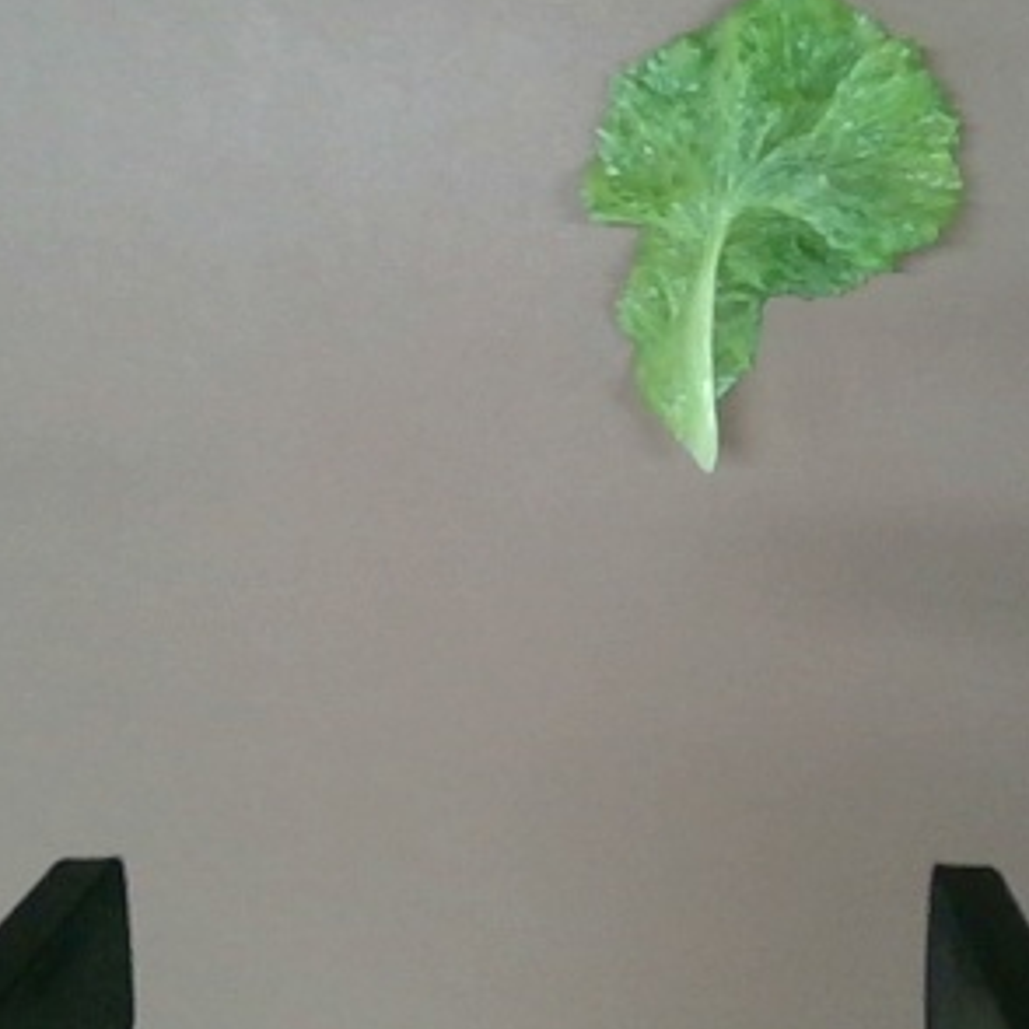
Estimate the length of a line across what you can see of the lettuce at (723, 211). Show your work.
Real size ~ 14.0 cm
Endpoints: (619, 319), (895, 35)
Apparent size = sqrt((895 - 619)**2 + (319 - 35)**2) = 396 px
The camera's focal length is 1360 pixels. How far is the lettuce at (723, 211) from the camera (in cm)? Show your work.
Depth = focal length * real size / apparent size = 1360 * 14.0 / 396 = 48.1 cm
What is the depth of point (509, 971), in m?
0.563
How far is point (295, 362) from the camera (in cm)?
52.6
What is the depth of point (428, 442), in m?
0.527
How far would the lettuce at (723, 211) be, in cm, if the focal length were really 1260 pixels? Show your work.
Depth = focal length * real size / apparent size = 1260 * 14.0 / 396 = 44.5 cm
